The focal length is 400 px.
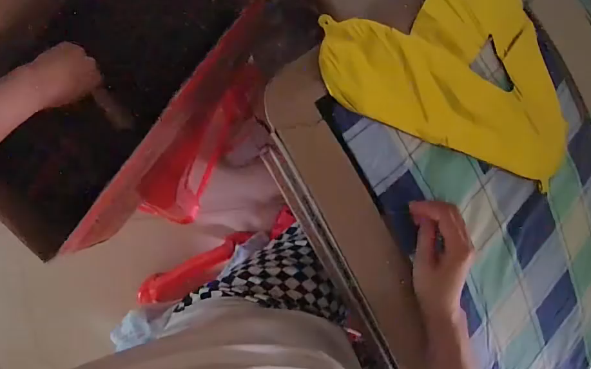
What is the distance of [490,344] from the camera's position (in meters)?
0.45

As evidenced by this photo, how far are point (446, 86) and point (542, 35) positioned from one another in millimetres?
238

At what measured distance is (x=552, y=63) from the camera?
0.48m

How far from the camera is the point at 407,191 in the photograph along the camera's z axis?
41.9cm

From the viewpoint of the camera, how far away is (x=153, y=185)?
609 mm

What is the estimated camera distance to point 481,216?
437 millimetres

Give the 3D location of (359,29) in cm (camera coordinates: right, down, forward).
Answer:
(7.5, -16.4, 40.3)

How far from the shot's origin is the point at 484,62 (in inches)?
17.78

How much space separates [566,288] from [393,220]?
1.138ft

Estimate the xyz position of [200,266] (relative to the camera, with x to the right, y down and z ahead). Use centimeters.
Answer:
(-24.1, 21.2, 98.8)

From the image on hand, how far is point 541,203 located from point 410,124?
23.7 centimetres

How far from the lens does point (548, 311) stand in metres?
0.48

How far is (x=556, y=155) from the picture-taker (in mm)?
475

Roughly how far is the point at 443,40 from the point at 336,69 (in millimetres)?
154

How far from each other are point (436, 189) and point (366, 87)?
0.445 ft

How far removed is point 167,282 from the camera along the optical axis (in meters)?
0.96

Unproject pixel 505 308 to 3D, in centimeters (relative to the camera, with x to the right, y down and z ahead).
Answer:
(28.6, 16.0, 45.4)
